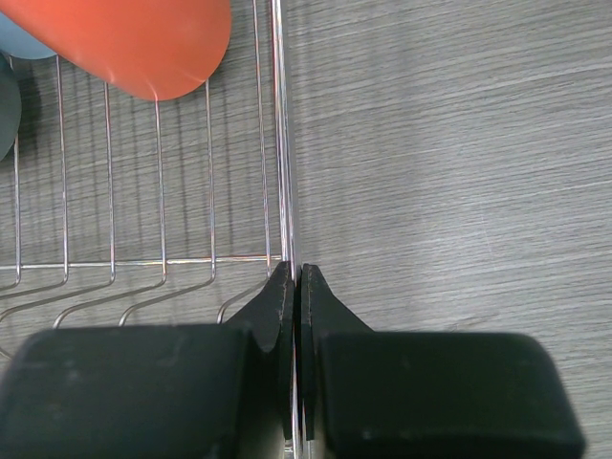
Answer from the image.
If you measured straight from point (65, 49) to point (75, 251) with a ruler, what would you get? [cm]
roughly 14.0 centimetres
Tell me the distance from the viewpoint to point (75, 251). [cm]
roughly 24.3 centimetres
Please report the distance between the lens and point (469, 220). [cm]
roughly 21.8 centimetres
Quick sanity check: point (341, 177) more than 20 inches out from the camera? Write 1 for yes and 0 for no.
0
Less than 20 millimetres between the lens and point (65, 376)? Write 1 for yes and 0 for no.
0
